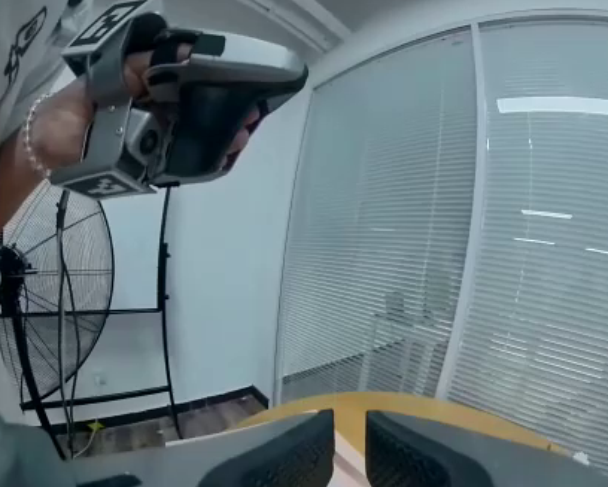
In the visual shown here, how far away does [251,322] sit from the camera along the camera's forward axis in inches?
56.90

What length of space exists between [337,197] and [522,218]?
0.854 meters

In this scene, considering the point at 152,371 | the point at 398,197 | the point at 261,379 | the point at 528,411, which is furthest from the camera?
the point at 261,379

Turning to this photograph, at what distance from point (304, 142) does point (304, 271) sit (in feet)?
3.017

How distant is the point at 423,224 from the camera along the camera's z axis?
0.787 meters

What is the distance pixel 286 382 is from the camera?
1274mm

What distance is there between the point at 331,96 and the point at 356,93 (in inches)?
10.10

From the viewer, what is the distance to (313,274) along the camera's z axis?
4.052 feet

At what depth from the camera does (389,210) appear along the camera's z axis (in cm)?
92.6

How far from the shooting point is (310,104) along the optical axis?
5.410ft

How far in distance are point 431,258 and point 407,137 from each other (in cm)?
56.7

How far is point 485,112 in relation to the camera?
671 mm

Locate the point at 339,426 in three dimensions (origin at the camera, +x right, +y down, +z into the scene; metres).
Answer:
(0.070, 0.430, 0.415)

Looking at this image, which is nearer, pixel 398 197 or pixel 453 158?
pixel 453 158

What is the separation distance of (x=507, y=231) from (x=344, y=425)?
0.755 meters

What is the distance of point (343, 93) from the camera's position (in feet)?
4.487

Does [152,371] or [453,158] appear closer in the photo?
[453,158]

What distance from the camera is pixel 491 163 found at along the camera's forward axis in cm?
62.7

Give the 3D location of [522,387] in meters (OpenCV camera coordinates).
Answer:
(0.640, 0.399, 0.379)

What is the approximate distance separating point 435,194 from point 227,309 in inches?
51.11

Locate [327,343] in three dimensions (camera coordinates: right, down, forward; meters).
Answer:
(0.108, 0.502, 1.056)

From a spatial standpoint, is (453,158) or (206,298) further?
(206,298)

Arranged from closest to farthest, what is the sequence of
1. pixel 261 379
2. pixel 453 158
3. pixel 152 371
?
pixel 453 158 → pixel 152 371 → pixel 261 379
